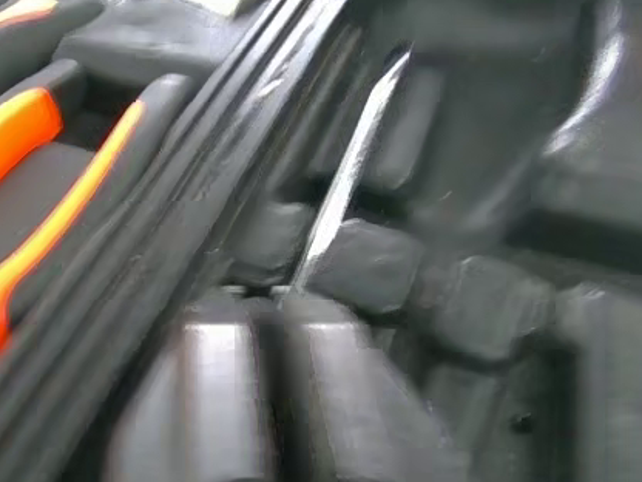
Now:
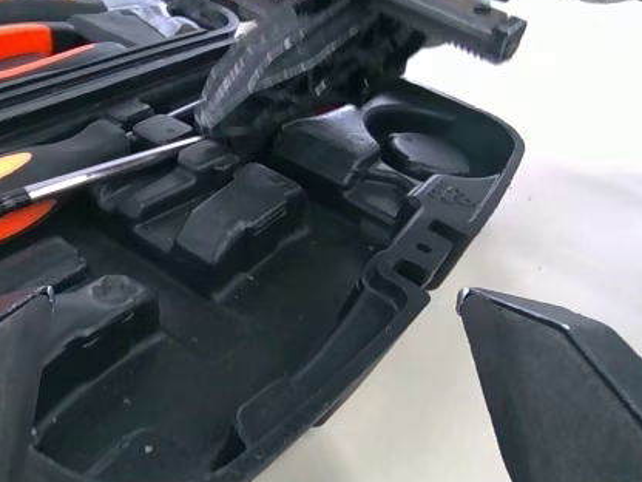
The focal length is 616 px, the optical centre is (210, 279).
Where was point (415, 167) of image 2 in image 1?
out of view
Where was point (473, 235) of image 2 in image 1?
out of view
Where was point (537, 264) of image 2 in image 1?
out of view
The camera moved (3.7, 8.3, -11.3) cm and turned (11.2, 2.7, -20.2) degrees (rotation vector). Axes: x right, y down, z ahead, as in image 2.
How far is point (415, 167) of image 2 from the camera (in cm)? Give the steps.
In image 1: out of view, so can't triangulate
Estimated depth: about 24.5 cm
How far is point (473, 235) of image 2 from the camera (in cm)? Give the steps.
In image 1: out of view, so can't triangulate
Estimated depth: about 18.9 cm
